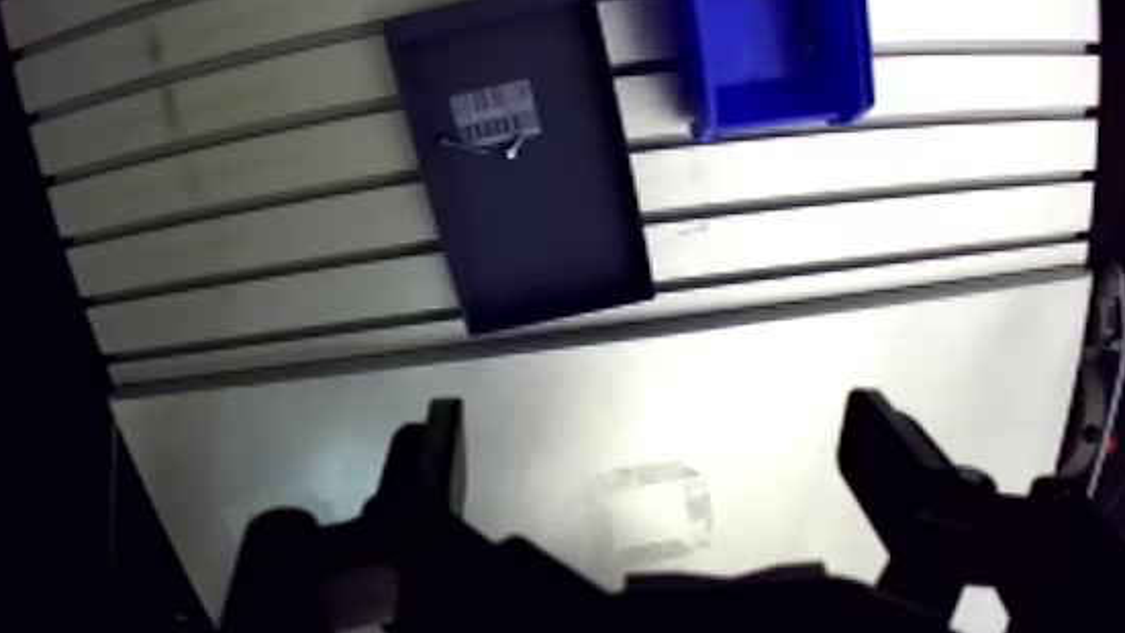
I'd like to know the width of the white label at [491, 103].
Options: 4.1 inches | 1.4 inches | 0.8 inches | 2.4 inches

1.4 inches

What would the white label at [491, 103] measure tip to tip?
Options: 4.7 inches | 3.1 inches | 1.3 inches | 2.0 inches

2.0 inches

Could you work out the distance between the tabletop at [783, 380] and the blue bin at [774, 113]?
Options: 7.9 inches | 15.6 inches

7.9 inches

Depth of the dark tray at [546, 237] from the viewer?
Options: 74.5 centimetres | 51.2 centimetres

51.2 centimetres

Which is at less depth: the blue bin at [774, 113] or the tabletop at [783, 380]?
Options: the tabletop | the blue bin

the blue bin

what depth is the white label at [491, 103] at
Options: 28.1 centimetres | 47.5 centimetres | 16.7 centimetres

47.5 centimetres

